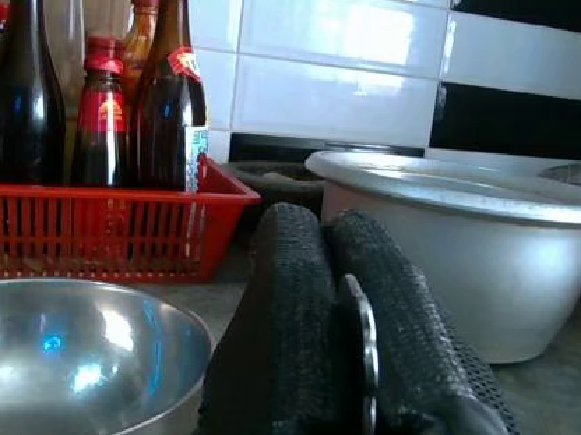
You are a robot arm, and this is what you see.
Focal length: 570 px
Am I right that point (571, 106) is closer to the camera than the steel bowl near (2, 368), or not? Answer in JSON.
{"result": false}

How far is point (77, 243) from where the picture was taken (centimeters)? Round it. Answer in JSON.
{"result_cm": 44}

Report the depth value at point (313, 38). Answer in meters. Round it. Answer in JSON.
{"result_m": 0.72}

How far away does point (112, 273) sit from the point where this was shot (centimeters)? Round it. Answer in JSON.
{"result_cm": 46}

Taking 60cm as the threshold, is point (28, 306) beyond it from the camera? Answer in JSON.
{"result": false}

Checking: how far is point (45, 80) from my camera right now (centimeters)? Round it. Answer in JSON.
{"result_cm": 44}

